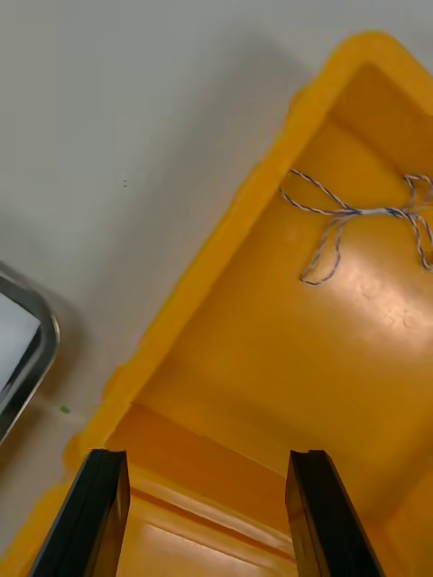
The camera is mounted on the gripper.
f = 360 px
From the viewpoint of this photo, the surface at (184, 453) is 10.7 inches away.
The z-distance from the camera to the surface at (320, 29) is 9.5 inches.
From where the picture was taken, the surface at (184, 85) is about 9.4 inches away.
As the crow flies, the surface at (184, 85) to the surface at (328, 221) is 5.6 inches.
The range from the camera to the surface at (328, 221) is 10.8 inches.
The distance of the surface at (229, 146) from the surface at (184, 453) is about 9.1 inches.
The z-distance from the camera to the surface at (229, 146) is 9.9 inches.
